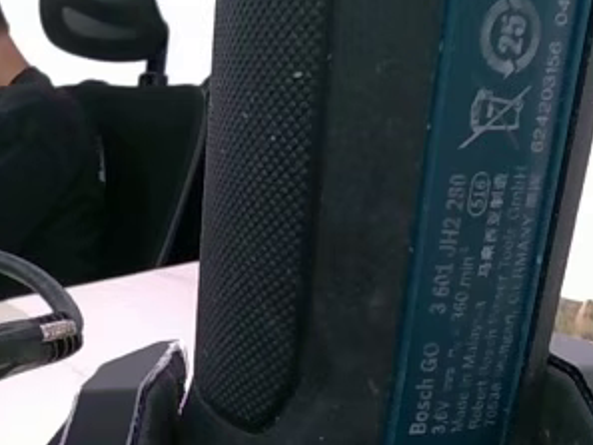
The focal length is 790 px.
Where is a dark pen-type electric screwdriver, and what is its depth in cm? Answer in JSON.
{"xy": [408, 66], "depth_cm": 6.1}
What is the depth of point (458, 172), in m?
0.06
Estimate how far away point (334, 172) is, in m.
0.06
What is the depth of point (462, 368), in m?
0.07
